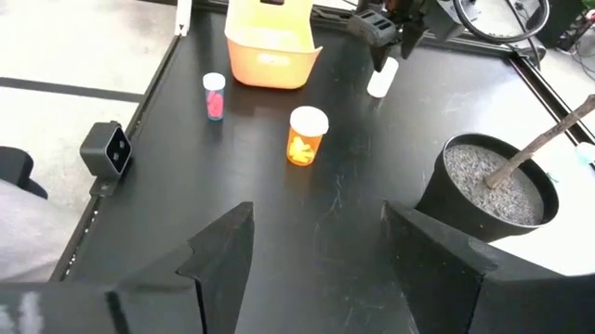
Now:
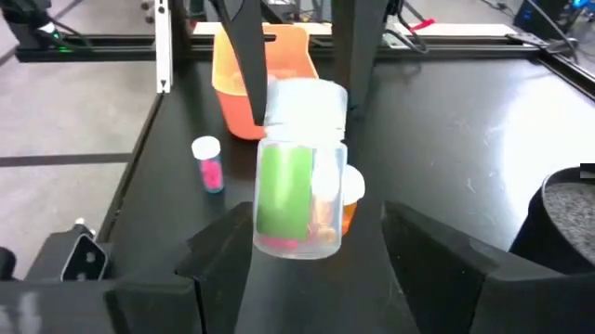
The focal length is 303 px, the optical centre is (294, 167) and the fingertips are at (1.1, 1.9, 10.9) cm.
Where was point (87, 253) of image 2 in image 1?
[120, 141]
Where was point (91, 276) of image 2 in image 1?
[121, 158]
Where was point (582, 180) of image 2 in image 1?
[481, 144]
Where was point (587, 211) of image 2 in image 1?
[475, 163]
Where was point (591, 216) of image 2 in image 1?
[476, 167]
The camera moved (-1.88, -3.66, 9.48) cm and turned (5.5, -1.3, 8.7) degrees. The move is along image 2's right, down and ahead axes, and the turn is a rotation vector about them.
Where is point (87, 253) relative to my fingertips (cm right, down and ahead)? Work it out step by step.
Match in image 1: (120, 141)
Lens distortion: small
Corrected for the turn = (120, 141) rotated by (-5.5, 1.3, -8.7) degrees = (129, 196)
Parallax in y = 196 - 253 = -57 px
Pixels from centre = 196 - 167 = 29 px
Depth = (focal length * move down - pixels from centre * move ahead) / parallax = (303 * (-3.66) - 29 * 9.48) / (-57) = (-1108.98 - 274.92) / (-57) = -1383.9 / (-57) = 24.3 cm
Right of the camera ~ -16.8 cm
Down from the camera ~ 7.0 cm
From the fingertips = (right, down, depth) - fingertips = (-16.8, 7.0, 24.3) - (1.1, 1.9, 10.9) = (-17.9, 5.1, 13.4) cm
Between the fingers? no
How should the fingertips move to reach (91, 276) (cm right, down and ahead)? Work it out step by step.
Match in image 1: (121, 158)
Lens distortion: small
Corrected for the turn = (121, 158) rotated by (-5.5, 1.3, -8.7) degrees = (132, 213)
Parallax in y = 213 - 276 = -63 px
Pixels from centre = 213 - 167 = 46 px
Depth = (focal length * move down - pixels from centre * move ahead) / parallax = (303 * (-3.66) - 46 * 9.48) / (-63) = (-1108.98 - 436.08) / (-63) = -1545.06 / (-63) = 24.5 cm
Right of the camera ~ -16.6 cm
Down from the camera ~ 9.0 cm
From the fingertips = (right, down, depth) - fingertips = (-16.6, 9.0, 24.5) - (1.1, 1.9, 10.9) = (-17.7, 7.1, 13.6) cm
Between the fingers? no
